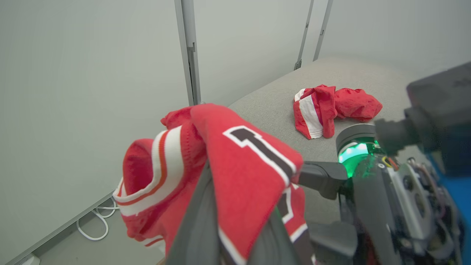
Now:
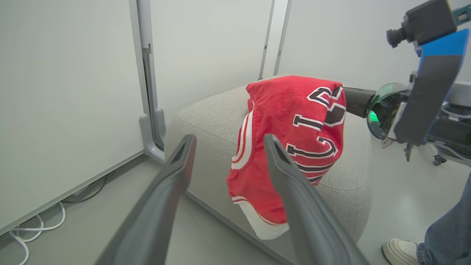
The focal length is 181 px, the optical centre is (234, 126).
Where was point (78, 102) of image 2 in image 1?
[138, 105]
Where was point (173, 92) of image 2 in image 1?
[214, 86]
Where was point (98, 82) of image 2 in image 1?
[152, 85]
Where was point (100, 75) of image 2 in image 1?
[153, 78]
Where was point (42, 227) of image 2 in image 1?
[115, 206]
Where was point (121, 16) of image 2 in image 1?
[169, 20]
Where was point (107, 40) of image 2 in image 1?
[158, 46]
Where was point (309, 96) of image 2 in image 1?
moved
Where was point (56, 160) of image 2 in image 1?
[124, 154]
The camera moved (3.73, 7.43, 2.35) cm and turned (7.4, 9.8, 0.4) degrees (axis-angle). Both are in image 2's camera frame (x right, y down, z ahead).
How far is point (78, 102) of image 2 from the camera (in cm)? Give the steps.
In image 1: (138, 105)
Lens distortion: small
Without the rotation = (138, 105) rotated by (-7.4, -9.8, -0.4) degrees = (95, 128)
Shift in y = 128 − 102 = 26 px
Pixels from centre = 128 − 126 = 2 px
Depth = (focal length × move down − pixels from centre × move ahead) / shift = (181 × 7.43 − 2 × 2.35) / 26 = (1344.83 − 4.7) / 26 = 1340.13 / 26 = 51.5 cm
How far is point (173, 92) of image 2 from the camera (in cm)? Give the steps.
In image 1: (214, 86)
Lens distortion: small
Without the rotation = (214, 86) rotated by (-7.4, -9.8, -0.4) degrees = (182, 109)
Shift in y = 109 − 92 = 17 px
Pixels from centre = 109 − 126 = -17 px
Depth = (focal length × move down − pixels from centre × move ahead) / shift = (181 × 7.43 − (-17) × 2.35) / 17 = (1344.83 − (-39.95)) / 17 = 1384.78 / 17 = 81.5 cm
